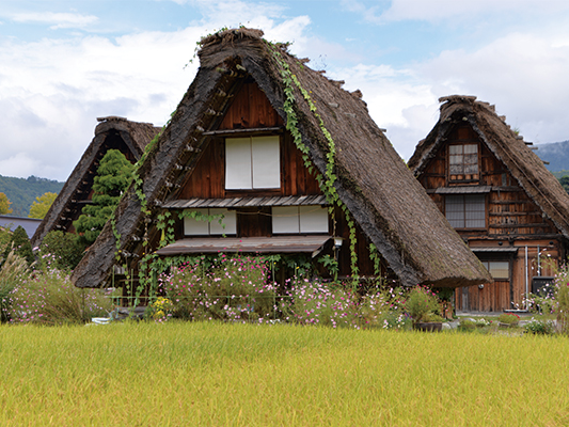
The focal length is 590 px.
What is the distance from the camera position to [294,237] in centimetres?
1239

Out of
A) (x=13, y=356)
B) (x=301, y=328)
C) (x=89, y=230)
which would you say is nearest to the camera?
(x=13, y=356)

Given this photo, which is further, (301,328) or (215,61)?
(215,61)

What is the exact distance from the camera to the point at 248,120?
42.1ft

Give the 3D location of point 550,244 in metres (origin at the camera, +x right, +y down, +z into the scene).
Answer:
(8.99, 1.06, 20.04)

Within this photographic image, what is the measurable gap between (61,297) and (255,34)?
666 centimetres

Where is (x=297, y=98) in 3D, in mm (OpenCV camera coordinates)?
(252, -2264, 11644)

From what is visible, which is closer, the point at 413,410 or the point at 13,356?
the point at 413,410

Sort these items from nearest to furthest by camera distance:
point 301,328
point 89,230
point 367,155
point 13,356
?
point 13,356
point 301,328
point 367,155
point 89,230

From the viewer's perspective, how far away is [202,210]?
13.1 metres

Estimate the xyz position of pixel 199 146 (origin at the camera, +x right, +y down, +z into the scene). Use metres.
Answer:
(-1.89, -1.48, 13.04)

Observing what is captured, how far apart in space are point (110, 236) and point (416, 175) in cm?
1249

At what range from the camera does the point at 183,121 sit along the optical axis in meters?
12.2

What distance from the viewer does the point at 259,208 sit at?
12.8 meters

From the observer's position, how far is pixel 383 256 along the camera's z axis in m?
10.7

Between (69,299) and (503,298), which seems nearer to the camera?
(69,299)

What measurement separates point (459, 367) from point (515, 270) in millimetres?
14965

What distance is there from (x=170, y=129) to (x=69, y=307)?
13.9 ft

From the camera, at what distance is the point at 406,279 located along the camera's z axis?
34.5 ft

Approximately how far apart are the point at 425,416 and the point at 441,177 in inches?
688

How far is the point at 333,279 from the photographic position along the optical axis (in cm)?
1204

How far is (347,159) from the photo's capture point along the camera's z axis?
38.8ft

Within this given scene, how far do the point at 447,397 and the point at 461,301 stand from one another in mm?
16487
